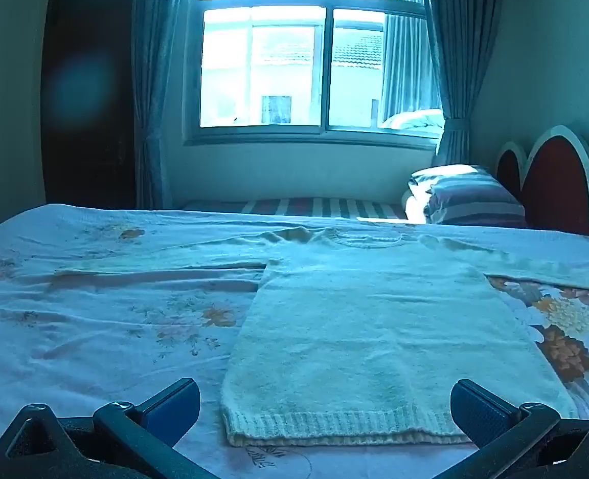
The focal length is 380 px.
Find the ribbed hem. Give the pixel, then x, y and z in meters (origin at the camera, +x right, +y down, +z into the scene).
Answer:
(342,428), at (0.038, 0.154, 0.285)

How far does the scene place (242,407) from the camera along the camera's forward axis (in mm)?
304

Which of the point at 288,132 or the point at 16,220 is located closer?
the point at 16,220

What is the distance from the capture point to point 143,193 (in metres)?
2.338

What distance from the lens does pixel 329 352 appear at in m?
0.395

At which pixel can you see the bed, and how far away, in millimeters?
(71,326), 427 millimeters

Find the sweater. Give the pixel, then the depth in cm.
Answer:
(378, 326), 44.8 cm

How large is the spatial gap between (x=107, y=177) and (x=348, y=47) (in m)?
1.838

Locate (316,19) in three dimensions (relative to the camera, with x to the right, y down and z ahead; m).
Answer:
(0.115, -1.463, 2.222)

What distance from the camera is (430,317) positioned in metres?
0.471

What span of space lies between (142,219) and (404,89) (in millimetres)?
2031

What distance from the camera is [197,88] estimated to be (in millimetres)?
2386

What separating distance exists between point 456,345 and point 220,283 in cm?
34.3

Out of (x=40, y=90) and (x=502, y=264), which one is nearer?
(x=502, y=264)

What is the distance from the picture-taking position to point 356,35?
7.383 ft

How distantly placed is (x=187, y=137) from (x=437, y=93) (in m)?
1.665

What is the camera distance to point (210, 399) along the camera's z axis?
12.69 inches

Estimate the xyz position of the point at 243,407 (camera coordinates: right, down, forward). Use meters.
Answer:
(-0.046, 0.143, 0.305)

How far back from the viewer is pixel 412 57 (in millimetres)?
2258

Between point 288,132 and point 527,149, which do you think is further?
point 288,132
